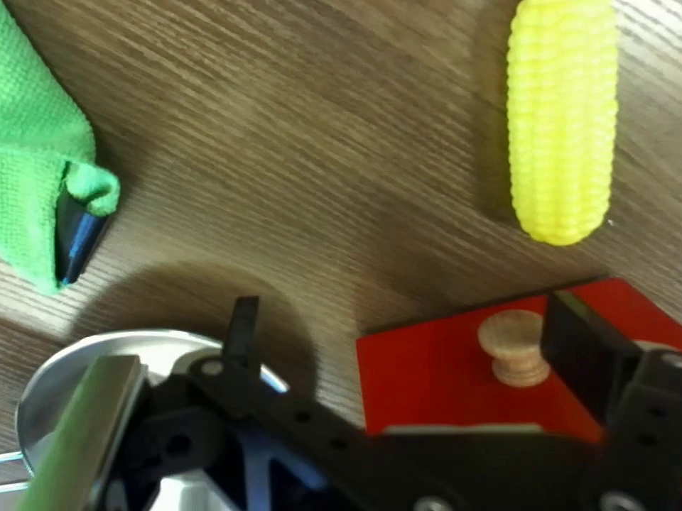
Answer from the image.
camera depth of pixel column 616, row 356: 0.129 meters
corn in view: yes
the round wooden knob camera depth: 0.190 meters
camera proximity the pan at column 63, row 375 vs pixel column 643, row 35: pixel column 643, row 35
